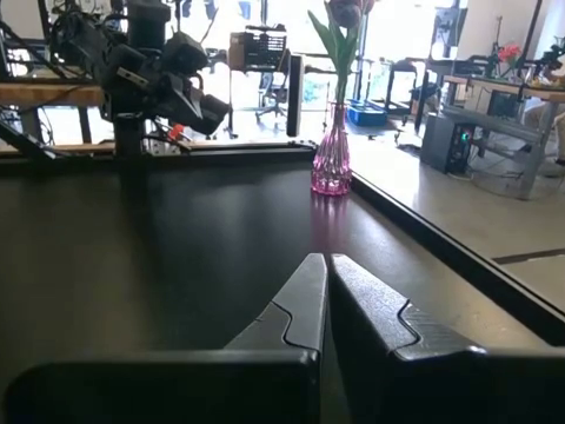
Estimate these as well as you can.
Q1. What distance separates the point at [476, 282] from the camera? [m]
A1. 0.409 m

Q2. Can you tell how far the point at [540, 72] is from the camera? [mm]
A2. 3119 mm

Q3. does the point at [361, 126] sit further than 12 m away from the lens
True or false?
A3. false

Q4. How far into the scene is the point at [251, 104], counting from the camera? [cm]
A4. 472.0 cm

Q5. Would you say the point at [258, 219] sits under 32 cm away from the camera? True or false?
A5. false

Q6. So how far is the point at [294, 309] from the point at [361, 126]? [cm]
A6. 520.4 cm

